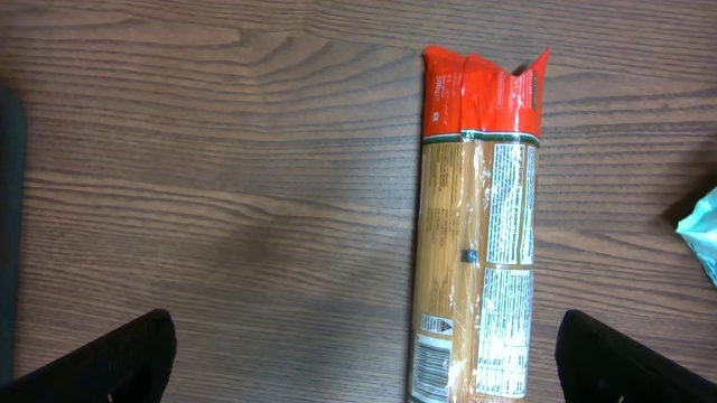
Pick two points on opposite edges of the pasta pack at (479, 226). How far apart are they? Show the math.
Real size ≈ 7.2 cm
Edge pixels: (418, 223), (533, 229)
Size in the image = sqrt((533 - 418)^2 + (229 - 223)^2) = 115 px
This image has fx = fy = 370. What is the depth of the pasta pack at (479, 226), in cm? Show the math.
Distance = focal length * real size / size in the image = 370 * 7.2 / 115 = 23.2 cm
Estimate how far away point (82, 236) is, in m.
0.273
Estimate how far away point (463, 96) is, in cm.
23.8
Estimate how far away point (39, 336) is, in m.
0.273
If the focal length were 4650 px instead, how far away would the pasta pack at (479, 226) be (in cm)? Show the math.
Distance = focal length * real size / size in the image = 4650 * 7.2 / 115 = 291.1 cm
